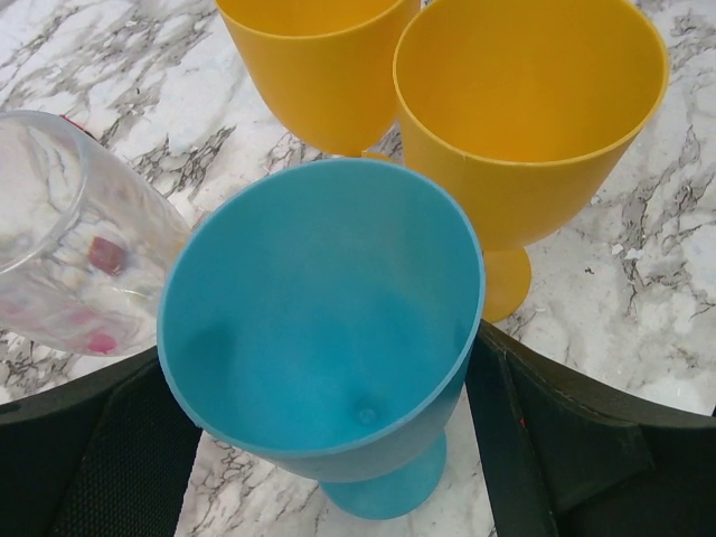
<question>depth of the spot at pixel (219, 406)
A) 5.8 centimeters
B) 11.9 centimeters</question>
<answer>B) 11.9 centimeters</answer>
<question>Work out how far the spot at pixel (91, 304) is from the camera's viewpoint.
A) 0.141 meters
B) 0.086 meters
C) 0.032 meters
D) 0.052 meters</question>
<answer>A) 0.141 meters</answer>
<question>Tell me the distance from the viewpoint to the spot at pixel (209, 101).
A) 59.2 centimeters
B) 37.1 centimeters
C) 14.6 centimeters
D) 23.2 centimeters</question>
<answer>B) 37.1 centimeters</answer>
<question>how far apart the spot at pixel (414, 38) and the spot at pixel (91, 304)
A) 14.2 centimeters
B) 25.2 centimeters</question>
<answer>A) 14.2 centimeters</answer>
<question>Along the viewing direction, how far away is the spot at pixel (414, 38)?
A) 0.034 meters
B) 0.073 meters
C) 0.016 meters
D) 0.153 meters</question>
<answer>D) 0.153 meters</answer>
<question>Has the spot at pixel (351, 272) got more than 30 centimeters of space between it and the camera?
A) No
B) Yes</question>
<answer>A) No</answer>
